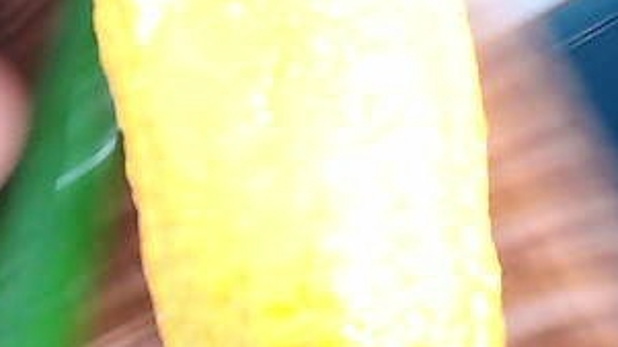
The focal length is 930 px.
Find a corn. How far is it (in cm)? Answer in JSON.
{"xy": [286, 37], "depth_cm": 9.3}
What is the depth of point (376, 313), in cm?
9.1
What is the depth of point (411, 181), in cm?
9.4
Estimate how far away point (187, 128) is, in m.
0.095
